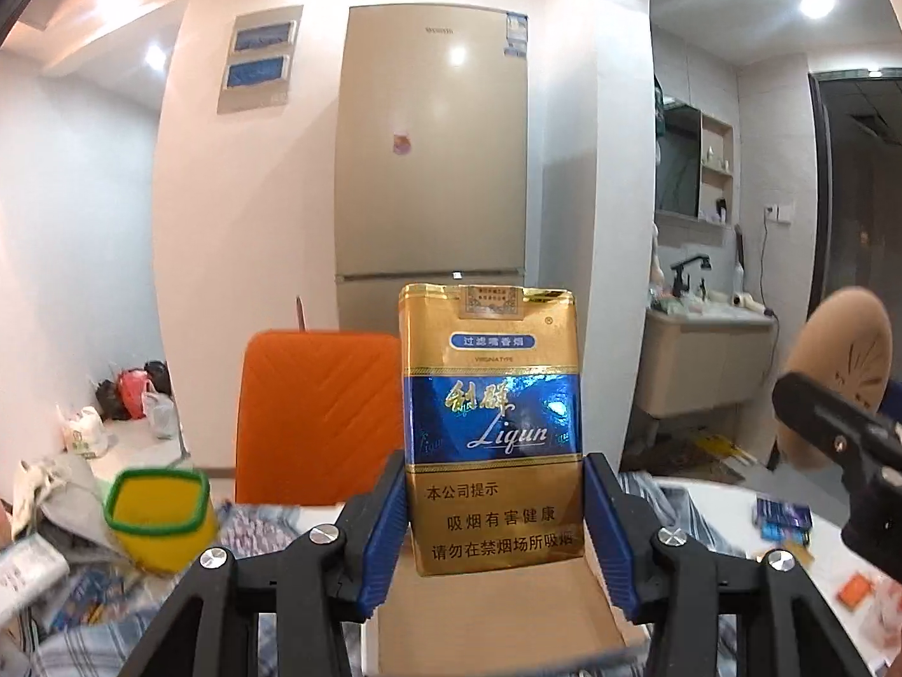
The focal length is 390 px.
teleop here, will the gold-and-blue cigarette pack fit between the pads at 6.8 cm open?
yes
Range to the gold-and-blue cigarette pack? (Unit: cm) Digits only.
11.1
